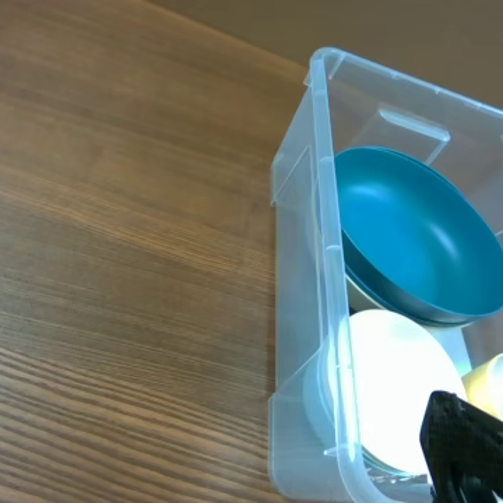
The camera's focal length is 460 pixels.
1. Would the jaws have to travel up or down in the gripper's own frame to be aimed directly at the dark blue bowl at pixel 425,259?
down
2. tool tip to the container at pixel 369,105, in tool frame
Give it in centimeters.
right by 16.4, up by 0.4 and forward by 40.8
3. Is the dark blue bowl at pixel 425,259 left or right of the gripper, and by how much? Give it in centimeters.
right by 22.7
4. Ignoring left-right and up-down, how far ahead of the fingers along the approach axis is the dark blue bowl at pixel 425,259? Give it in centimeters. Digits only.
35.1
